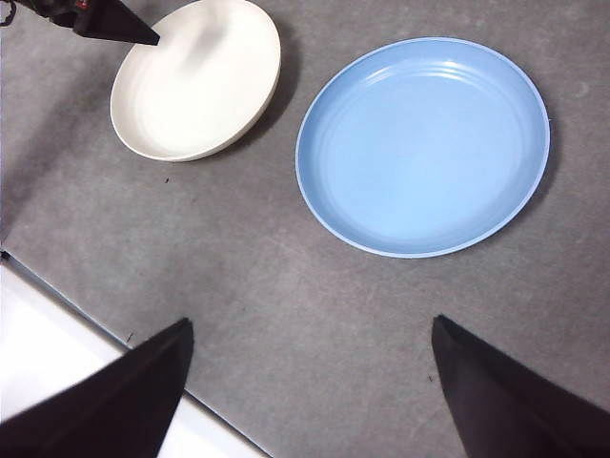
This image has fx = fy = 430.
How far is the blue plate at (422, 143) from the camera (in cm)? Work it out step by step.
Real size ≈ 19.7 cm
Edges: (296, 147), (548, 147)
Size in pixels = 548 - 296 = 252 px
Depth = focal length * real size / size in pixels = 430 * 19.7 / 252 = 33.6 cm
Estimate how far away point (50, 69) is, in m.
0.568
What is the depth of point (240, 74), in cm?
45.4
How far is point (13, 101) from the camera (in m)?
0.569
